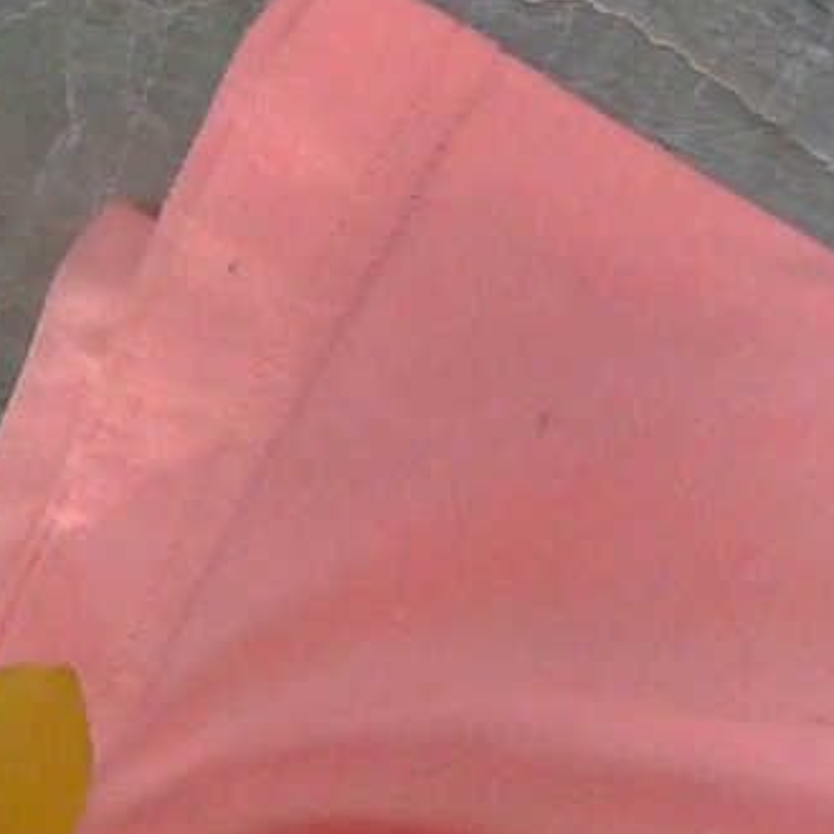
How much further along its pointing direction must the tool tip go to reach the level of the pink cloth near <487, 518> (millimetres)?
46 millimetres
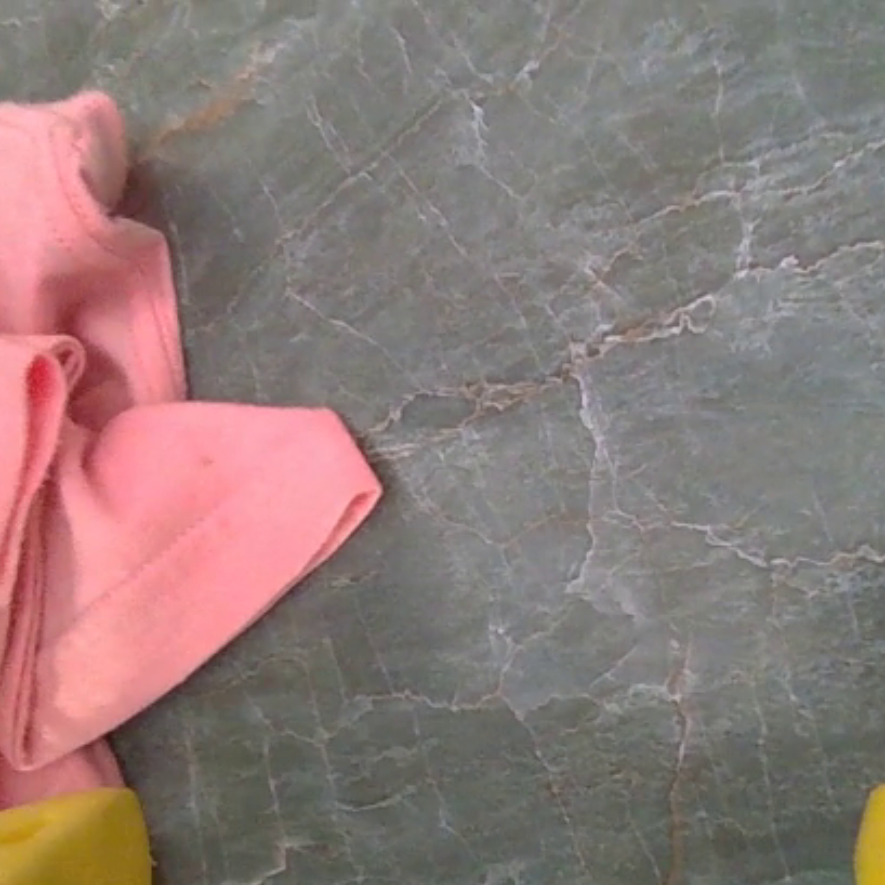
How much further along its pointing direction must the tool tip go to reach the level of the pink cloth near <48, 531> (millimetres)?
83 millimetres
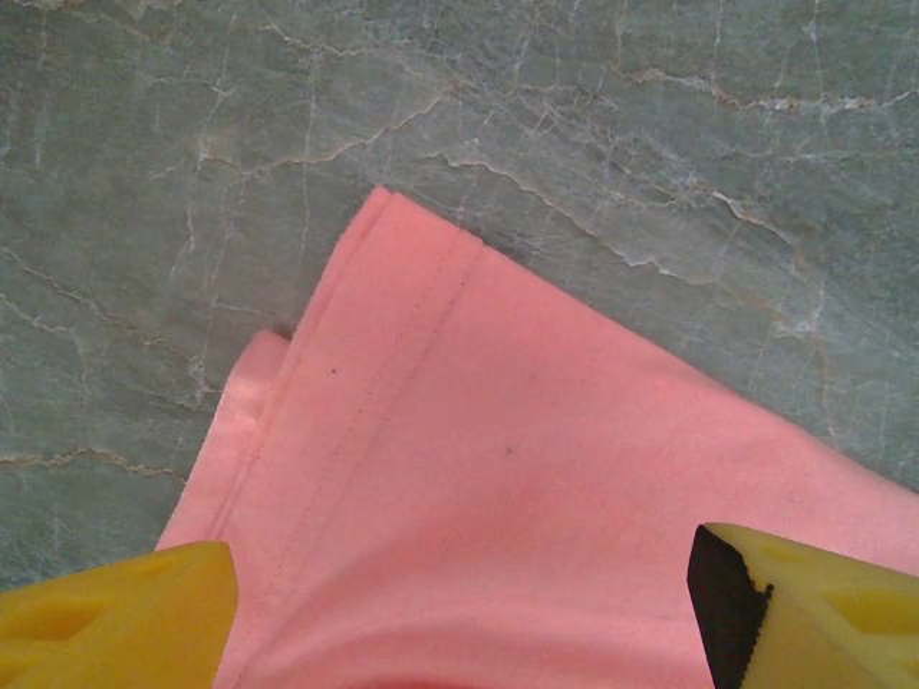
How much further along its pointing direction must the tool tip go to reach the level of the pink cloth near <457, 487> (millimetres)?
43 millimetres
